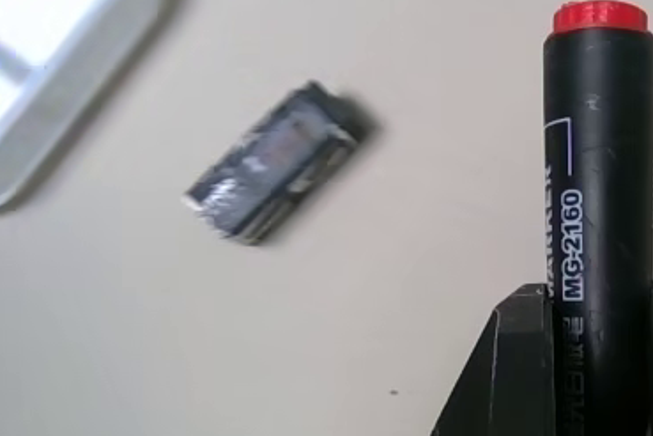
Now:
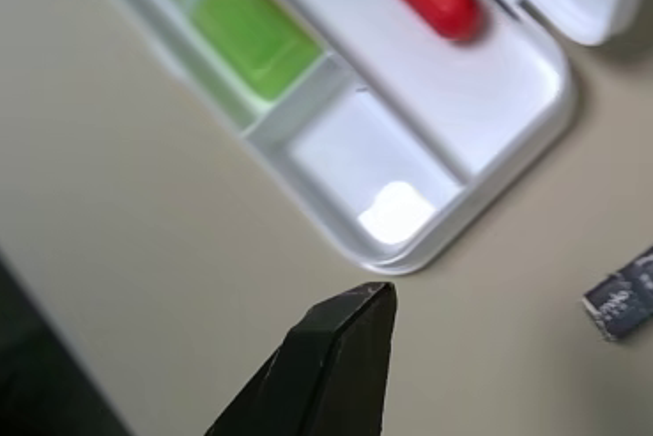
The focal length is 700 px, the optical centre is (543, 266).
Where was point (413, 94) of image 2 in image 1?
out of view
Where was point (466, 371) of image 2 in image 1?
[82, 307]
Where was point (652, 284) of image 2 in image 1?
[260, 166]
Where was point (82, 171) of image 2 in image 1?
out of view
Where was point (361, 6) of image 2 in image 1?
out of view
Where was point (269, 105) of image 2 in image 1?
out of view
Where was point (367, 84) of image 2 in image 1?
out of view
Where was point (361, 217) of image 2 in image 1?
out of view
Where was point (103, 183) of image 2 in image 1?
out of view
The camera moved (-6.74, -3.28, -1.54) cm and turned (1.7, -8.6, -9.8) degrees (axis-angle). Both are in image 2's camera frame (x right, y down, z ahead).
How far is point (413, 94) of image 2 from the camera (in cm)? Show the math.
Same point in image 1: out of view, so can't triangulate
Depth: about 21.5 cm
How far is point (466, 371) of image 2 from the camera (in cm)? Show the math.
Same point in image 1: (82, 307)
Lens distortion: small
Without the rotation = (82, 307) rotated by (-1.7, 8.6, 9.8) degrees = (218, 259)
Shift in x = 218 - 466 = -248 px
Pixels from centre = 218 - 543 = -325 px
Depth = (focal length * move right - pixels from centre * move ahead) / shift = (700 * (-6.74) - (-325) * (-1.54)) / (-248) = (-4718 - 500.5) / (-248) = -5218.5 / (-248) = 21.0 cm
